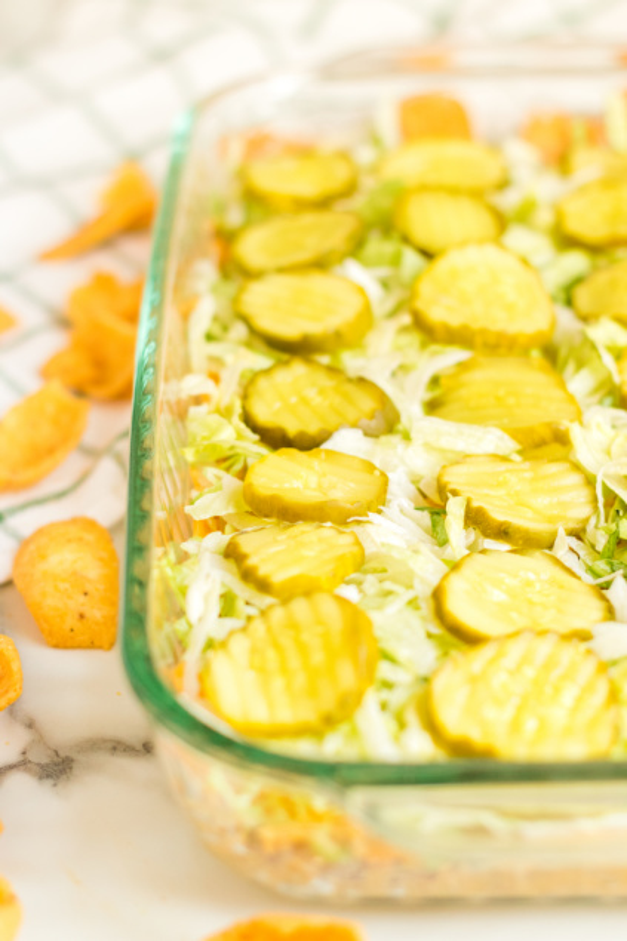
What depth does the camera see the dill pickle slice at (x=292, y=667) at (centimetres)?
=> 28.8 cm
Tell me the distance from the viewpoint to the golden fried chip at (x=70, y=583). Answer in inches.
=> 13.6 in
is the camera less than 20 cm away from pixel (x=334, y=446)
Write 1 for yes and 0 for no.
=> 0
